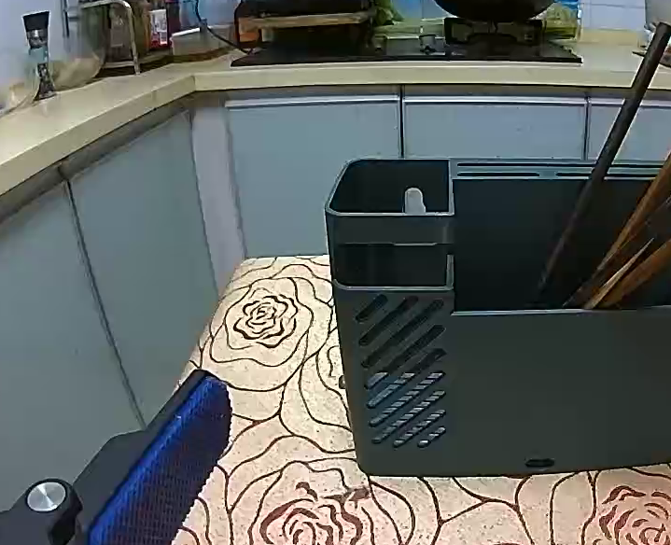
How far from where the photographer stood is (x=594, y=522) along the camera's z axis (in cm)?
26.4

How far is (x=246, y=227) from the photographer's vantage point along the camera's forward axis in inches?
50.14

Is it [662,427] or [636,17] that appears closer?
[662,427]

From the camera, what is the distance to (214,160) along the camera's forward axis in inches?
47.75

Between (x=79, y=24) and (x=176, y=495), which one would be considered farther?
(x=79, y=24)

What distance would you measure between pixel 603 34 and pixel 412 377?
149.5cm

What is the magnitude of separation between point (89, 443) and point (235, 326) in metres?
0.507

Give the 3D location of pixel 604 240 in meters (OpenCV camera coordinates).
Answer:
(0.136, -0.015, 0.270)

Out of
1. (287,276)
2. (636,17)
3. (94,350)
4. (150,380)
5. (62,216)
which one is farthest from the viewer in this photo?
(636,17)

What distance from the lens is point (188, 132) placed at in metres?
1.168

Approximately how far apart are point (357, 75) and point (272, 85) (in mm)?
175

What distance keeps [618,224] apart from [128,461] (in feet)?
0.846

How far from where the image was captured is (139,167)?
980mm

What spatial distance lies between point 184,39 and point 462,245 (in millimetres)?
1286

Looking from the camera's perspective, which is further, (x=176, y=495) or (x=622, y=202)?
(x=622, y=202)

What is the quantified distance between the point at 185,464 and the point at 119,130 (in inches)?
36.19

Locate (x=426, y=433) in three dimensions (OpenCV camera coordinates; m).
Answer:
(0.046, 0.087, 0.299)

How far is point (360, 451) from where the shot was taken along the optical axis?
315 millimetres

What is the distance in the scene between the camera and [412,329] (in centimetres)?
26.7

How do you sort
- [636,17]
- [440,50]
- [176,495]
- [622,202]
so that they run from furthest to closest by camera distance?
1. [636,17]
2. [440,50]
3. [622,202]
4. [176,495]

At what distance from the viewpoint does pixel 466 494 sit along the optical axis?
29.9 centimetres

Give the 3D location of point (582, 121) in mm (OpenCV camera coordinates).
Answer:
(477, -294, 1020)

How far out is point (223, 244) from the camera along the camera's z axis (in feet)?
4.296
